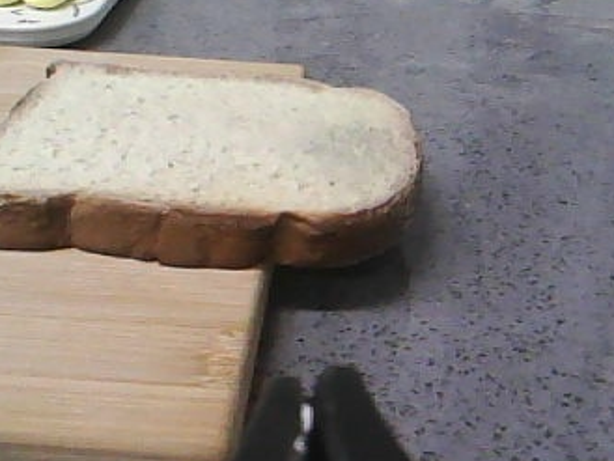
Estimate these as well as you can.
**Question:** What's the depth to the bread at pixel (180, 161)?
A) 0.28 m
B) 0.16 m
**Answer:** A

**Question:** What's the depth to point (426, 447)?
A) 0.43 m
B) 0.23 m
C) 0.12 m
**Answer:** B

**Question:** What's the depth to point (193, 426)?
A) 0.38 m
B) 0.20 m
**Answer:** B

**Question:** What's the depth to point (437, 122)?
A) 0.40 m
B) 0.19 m
**Answer:** A

**Question:** What's the depth to point (310, 340)?
A) 0.37 m
B) 0.26 m
**Answer:** B

